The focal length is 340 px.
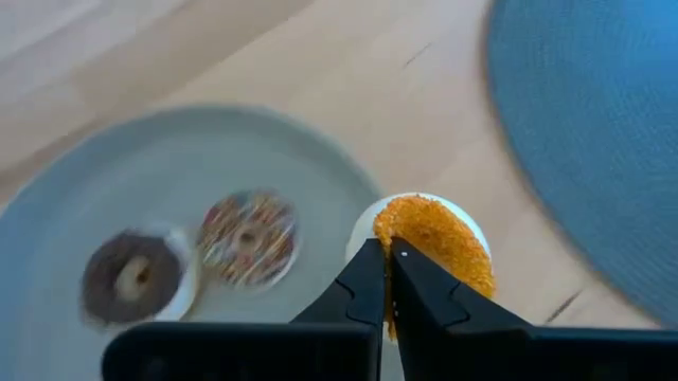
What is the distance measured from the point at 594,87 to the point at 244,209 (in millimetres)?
249

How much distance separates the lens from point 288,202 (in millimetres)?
184

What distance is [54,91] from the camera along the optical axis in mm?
193

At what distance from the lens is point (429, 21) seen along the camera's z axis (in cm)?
23.9

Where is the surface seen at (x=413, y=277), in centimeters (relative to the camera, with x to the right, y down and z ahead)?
(1.6, 1.8, 7.5)

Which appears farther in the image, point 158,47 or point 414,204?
point 158,47

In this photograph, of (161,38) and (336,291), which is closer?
(336,291)

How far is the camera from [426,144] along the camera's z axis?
211mm

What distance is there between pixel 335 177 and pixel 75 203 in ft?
0.418

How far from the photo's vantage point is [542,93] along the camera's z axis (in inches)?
9.07

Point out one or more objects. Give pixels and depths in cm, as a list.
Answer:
- orange-iced donut [434,238]: 12.1 cm

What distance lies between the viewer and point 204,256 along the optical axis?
158 mm

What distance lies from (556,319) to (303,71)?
0.207 m

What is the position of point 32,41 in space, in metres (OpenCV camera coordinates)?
(-0.182, -0.090, 0.200)

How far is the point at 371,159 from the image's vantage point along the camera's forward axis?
0.669ft

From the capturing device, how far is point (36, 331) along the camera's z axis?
0.507 ft

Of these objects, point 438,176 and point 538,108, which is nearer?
point 438,176

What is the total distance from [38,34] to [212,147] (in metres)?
0.132
